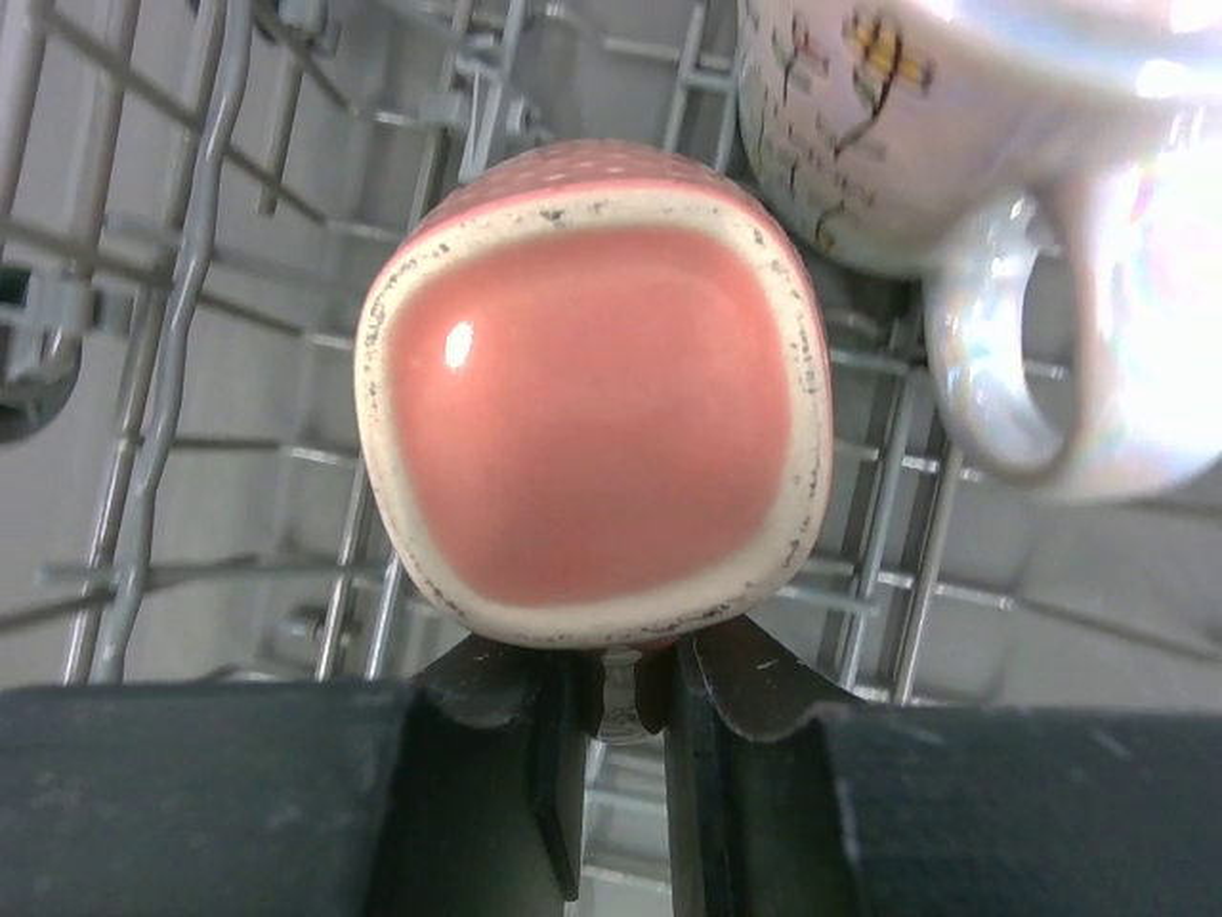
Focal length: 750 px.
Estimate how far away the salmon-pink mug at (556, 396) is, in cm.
7.9
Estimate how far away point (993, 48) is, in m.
0.071
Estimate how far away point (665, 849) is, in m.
0.185
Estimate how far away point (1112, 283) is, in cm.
8.3
